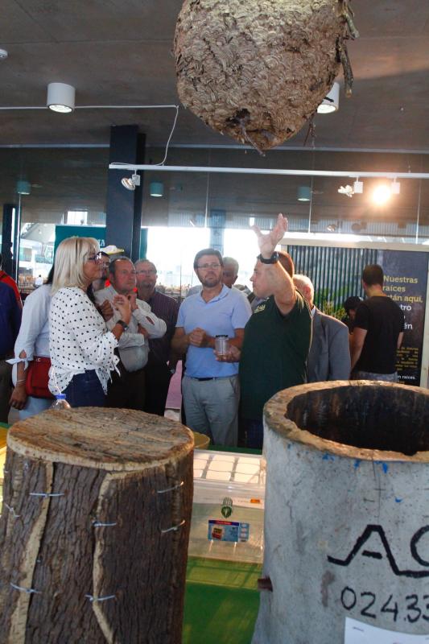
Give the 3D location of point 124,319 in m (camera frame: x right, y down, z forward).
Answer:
(-0.53, -0.01, 3.03)

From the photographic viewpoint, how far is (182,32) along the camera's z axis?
1.46m

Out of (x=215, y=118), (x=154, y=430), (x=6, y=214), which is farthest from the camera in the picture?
(x=6, y=214)

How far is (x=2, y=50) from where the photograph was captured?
4934 millimetres

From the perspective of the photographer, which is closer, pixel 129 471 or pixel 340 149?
pixel 129 471

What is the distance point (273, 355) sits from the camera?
278 centimetres

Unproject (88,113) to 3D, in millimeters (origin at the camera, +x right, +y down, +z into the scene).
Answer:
(-1597, -2646, 6605)

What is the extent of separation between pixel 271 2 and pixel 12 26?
13.4 feet

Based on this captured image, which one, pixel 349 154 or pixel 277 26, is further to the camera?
pixel 349 154

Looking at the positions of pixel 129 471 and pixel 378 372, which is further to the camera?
pixel 378 372

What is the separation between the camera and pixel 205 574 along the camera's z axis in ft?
5.24

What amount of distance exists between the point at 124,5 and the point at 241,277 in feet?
13.5

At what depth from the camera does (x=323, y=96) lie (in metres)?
1.61

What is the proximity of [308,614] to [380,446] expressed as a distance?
535 millimetres

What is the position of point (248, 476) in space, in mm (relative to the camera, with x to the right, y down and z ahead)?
(126, 573, 1931)

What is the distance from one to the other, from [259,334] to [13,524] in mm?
1867

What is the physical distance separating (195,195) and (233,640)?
7058mm

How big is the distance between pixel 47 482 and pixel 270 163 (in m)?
7.32

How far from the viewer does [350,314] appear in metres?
4.95

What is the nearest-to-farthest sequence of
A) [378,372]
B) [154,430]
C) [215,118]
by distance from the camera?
[154,430] < [215,118] < [378,372]

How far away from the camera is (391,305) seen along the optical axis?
438 centimetres

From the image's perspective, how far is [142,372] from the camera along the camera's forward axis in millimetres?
3656

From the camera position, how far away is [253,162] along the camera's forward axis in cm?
779
